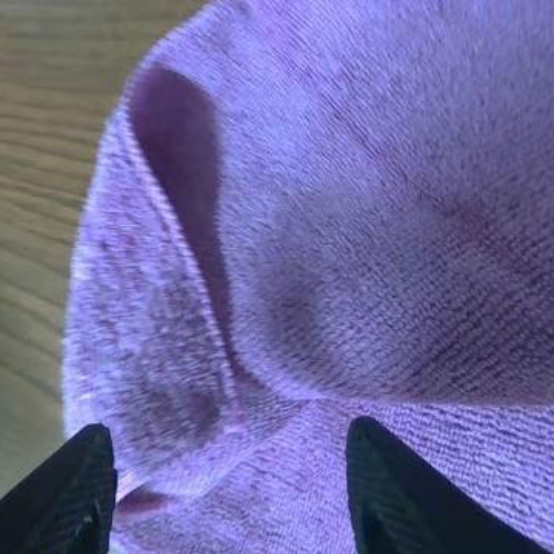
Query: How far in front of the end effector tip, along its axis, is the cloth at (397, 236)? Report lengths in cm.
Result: 5.3
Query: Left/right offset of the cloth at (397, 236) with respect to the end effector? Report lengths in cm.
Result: 4.7 right
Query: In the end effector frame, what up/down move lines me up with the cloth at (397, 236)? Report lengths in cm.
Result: 2.5 up
